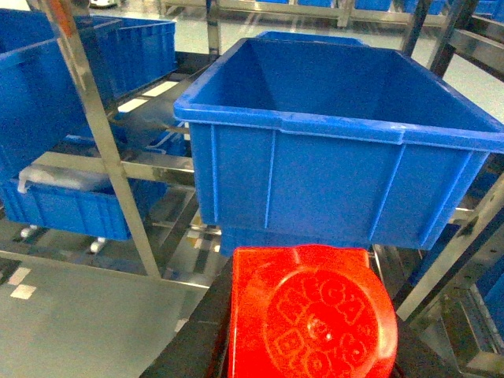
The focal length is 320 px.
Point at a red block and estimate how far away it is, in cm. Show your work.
Position in the image: (311, 314)
Opposite edges: (231, 311), (394, 311)
Size in the image = 394 - 231 = 163 px
True size ≈ 3.3 cm
Depth = focal length · true size / size in the image = 320 · 3.3 / 163 = 6.5 cm
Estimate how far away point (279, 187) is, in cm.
37.7
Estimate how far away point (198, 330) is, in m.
0.063
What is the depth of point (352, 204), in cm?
37.9
